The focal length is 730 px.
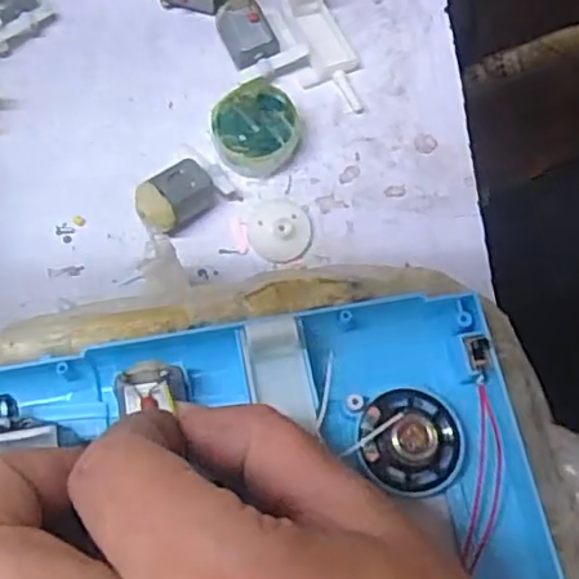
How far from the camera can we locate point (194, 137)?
28.5 centimetres

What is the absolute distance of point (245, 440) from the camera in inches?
7.15

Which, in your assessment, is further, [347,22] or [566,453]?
[347,22]

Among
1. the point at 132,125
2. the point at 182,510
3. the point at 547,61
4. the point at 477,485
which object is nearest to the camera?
the point at 182,510

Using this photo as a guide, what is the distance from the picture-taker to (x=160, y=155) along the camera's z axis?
28.3 cm

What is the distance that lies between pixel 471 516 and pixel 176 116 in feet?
0.589

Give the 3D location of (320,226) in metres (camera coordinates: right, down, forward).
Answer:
(0.011, -0.024, 0.278)

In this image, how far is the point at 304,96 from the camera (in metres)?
0.295

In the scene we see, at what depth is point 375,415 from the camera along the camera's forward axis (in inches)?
8.61

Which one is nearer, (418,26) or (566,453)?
(566,453)

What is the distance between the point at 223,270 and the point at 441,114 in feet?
0.359

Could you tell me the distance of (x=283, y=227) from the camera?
26.9 cm

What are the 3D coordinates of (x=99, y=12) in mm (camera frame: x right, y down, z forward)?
(-82, -120, 304)

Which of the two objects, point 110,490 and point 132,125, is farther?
point 132,125

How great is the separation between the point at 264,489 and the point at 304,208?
0.130 meters

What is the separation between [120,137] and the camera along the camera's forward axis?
0.932 feet

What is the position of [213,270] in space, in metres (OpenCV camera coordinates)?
(-0.028, -0.007, 0.270)

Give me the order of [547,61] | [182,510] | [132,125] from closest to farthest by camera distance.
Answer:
1. [182,510]
2. [132,125]
3. [547,61]

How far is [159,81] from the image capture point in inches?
11.58

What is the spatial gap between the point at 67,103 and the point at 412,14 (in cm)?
15.1

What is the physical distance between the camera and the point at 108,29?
302 millimetres

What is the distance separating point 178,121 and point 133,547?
18.9cm

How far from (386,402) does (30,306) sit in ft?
0.435
